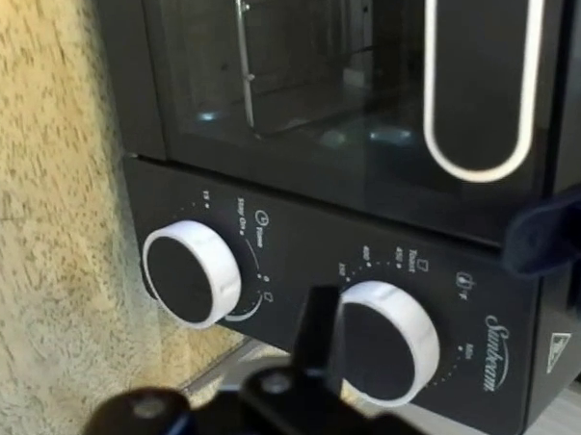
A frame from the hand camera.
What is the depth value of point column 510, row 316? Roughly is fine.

21 centimetres

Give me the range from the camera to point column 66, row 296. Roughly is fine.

33 centimetres

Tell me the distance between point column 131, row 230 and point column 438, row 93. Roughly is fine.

22 centimetres

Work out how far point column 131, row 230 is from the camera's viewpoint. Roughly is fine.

35 centimetres

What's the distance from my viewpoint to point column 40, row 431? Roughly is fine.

35 centimetres

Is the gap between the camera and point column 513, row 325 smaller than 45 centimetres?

yes

